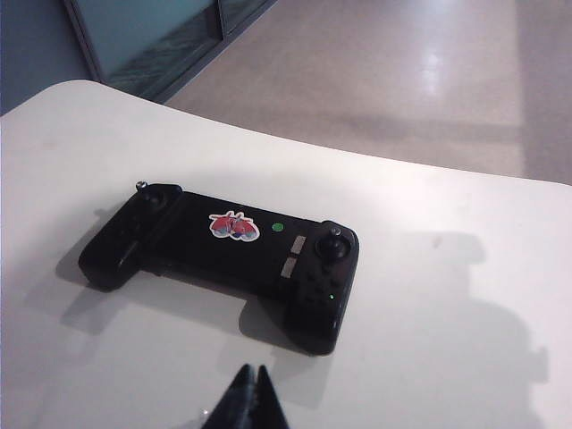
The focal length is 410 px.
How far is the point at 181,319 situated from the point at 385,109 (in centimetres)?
169.8

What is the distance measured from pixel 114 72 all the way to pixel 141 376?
1.593 m

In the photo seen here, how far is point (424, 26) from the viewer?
2490 mm

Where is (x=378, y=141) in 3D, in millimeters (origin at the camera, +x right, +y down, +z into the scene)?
(360, -295, 1676)

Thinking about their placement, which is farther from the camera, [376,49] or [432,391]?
[376,49]

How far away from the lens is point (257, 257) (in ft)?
1.105

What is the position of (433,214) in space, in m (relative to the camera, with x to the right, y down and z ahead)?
(0.142, 0.001, 0.406)

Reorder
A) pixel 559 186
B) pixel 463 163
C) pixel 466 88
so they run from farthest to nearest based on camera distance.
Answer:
pixel 466 88, pixel 463 163, pixel 559 186

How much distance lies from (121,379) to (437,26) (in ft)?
8.922

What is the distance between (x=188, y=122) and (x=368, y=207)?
0.264 metres

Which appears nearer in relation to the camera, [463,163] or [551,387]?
[551,387]

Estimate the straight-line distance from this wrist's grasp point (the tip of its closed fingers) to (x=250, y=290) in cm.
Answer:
23.2

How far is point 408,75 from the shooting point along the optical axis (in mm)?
2064

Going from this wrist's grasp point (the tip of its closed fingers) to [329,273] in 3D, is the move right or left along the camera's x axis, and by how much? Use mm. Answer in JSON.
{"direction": "right", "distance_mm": 38}

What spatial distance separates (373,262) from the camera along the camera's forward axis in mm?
366

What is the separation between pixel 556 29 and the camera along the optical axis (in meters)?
2.432

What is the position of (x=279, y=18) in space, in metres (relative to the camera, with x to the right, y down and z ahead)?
(-0.076, -1.255, 2.628)

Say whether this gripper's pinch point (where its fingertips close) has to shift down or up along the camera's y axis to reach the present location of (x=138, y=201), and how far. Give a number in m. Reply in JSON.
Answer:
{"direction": "up", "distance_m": 0.048}

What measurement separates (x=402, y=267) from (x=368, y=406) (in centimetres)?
12.5

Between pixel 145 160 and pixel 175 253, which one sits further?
pixel 145 160

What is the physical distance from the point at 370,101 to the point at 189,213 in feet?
5.490

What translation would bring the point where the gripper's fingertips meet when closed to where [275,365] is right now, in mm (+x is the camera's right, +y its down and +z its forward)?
(-3, 76, 207)

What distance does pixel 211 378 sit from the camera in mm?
297

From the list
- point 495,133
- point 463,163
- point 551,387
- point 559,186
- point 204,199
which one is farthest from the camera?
point 495,133

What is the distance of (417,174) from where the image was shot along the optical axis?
0.448 m

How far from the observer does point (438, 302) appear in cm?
33.7

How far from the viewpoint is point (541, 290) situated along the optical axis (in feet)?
1.124
